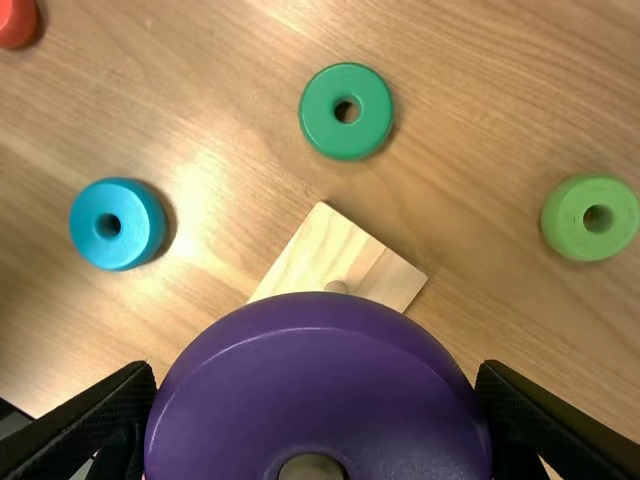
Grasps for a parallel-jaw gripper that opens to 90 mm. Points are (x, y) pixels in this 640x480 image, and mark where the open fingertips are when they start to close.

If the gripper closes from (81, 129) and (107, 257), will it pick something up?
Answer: No

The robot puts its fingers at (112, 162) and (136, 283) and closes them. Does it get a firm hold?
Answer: Yes

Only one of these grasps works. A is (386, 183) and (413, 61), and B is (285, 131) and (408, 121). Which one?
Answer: B

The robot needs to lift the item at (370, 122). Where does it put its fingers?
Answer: [[283, 114], [407, 118]]

